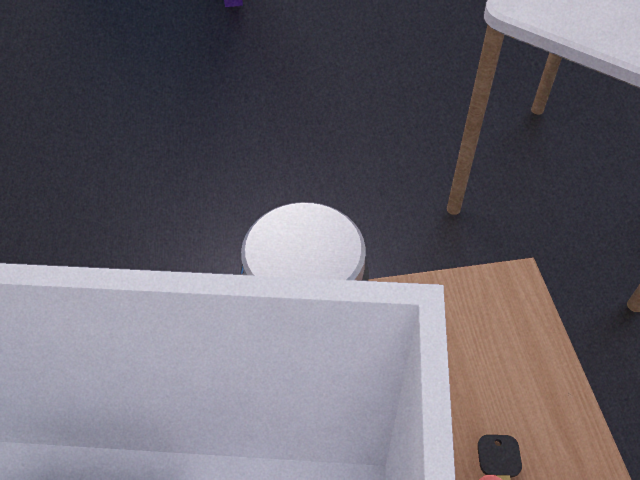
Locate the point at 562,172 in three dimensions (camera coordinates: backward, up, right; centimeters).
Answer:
(-137.6, 14.4, 51.9)

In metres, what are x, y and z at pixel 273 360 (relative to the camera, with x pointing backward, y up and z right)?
(-0.263, -0.049, -0.019)

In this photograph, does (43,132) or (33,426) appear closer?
(33,426)

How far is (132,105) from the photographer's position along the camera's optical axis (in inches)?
60.02

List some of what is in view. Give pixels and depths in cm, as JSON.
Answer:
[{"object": "key", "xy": [499, 456], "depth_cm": 35.6}]

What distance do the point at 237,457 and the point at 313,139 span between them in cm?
114.3

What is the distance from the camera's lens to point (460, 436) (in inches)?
14.44

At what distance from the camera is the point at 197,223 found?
4.268 feet

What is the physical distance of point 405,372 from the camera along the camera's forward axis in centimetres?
26.1

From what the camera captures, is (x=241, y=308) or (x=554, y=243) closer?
(x=241, y=308)

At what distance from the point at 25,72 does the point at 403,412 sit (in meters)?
1.624

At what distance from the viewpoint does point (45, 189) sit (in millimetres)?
1363

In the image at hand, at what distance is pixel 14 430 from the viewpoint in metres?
0.349

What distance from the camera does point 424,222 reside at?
129.6cm

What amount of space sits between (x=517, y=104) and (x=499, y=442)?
1.279m

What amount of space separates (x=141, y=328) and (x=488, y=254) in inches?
42.21

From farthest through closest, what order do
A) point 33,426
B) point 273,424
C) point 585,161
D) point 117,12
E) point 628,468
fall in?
1. point 117,12
2. point 585,161
3. point 628,468
4. point 33,426
5. point 273,424

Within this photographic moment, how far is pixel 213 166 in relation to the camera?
55.06 inches
